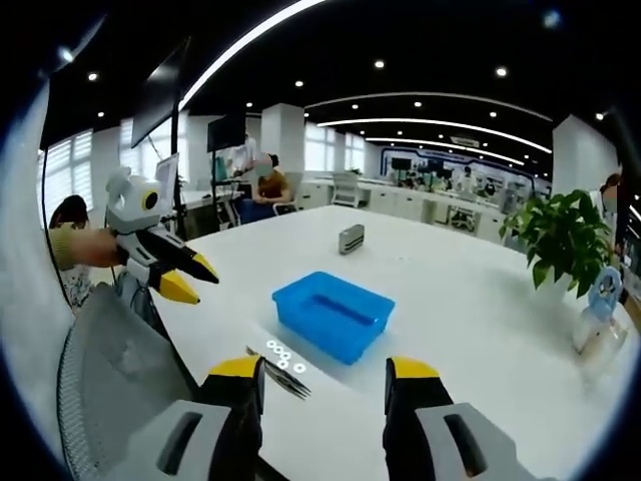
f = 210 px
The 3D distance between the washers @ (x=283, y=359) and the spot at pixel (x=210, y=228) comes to 2783 millimetres.
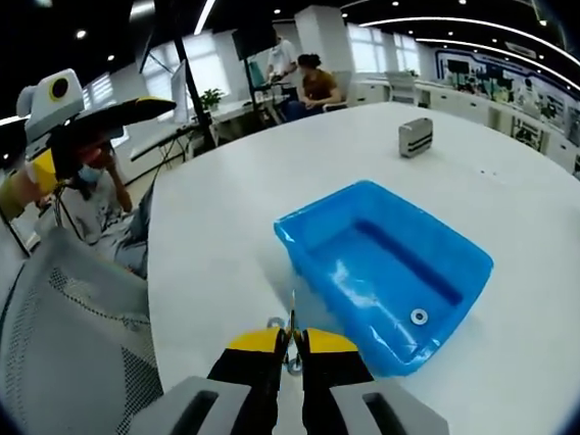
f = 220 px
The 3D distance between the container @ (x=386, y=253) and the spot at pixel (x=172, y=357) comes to 240 millimetres.
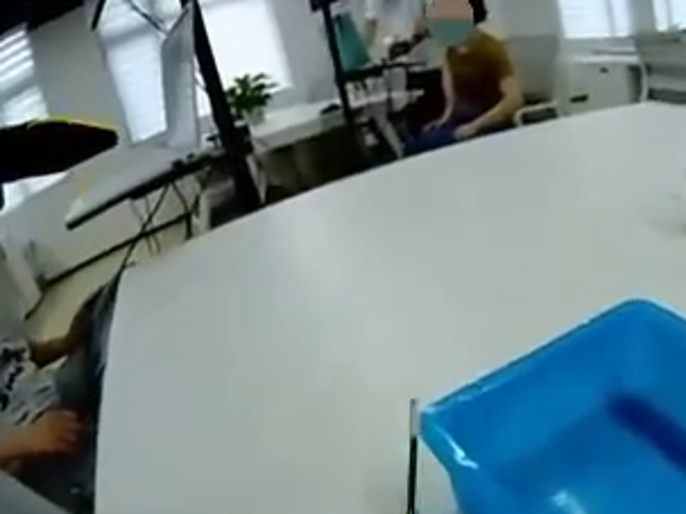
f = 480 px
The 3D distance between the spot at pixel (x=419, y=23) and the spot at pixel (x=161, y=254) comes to 1970 millimetres.
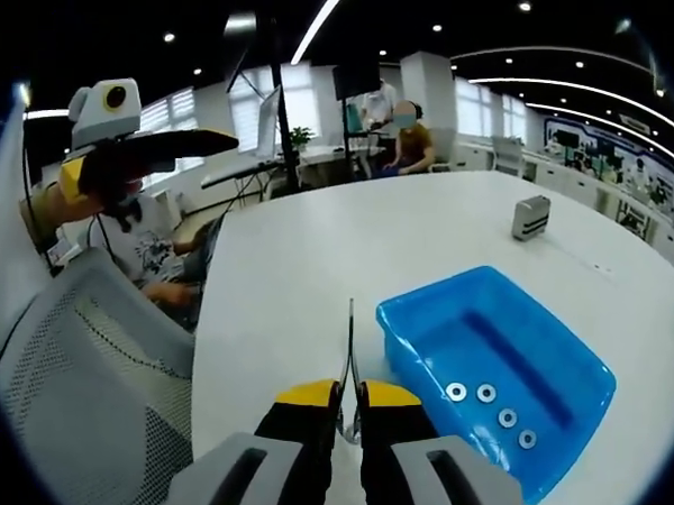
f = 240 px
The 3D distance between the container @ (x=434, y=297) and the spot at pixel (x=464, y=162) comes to 3246 millimetres.
